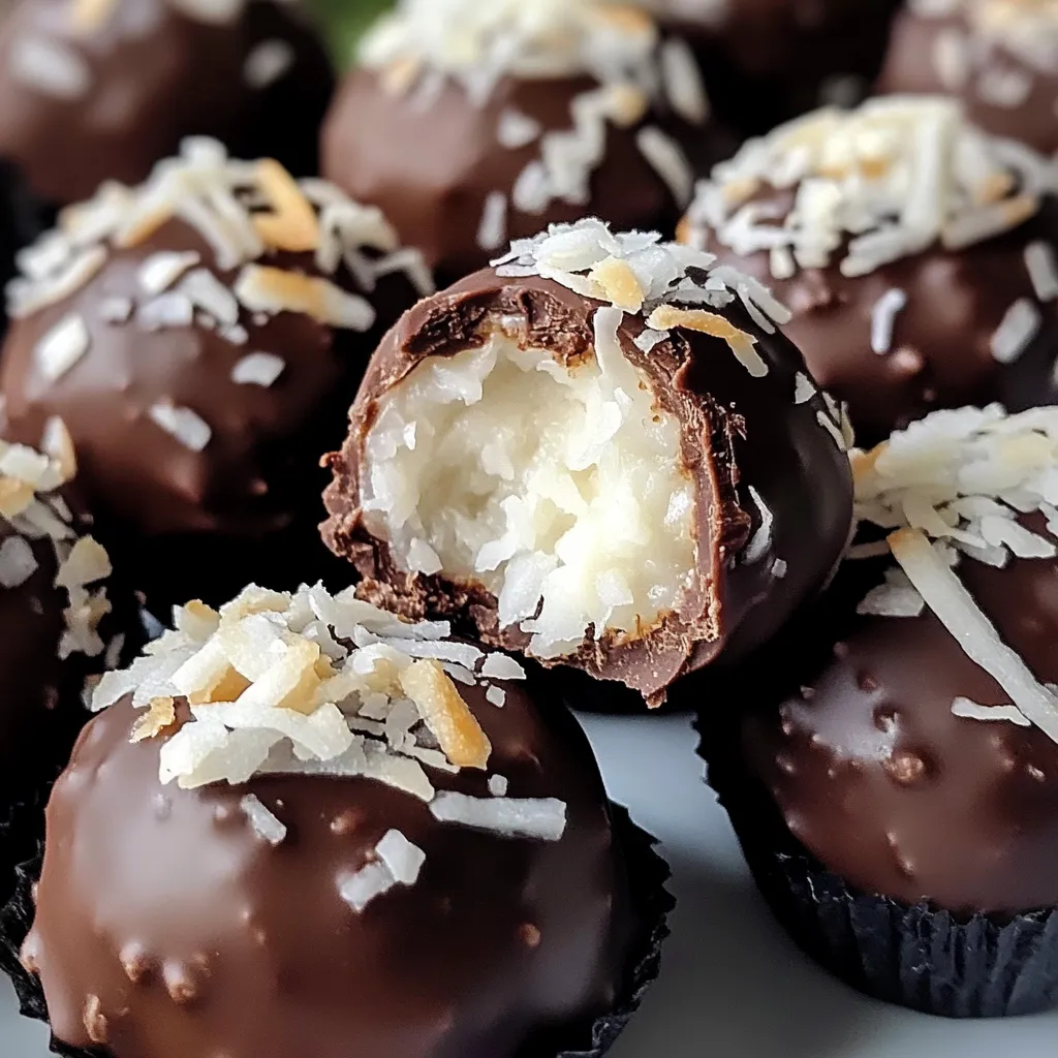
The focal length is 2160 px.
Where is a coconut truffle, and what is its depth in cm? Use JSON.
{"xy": [595, 461], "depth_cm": 13.4}
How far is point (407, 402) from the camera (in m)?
0.138
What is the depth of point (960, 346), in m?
0.161
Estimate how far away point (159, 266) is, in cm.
16.6
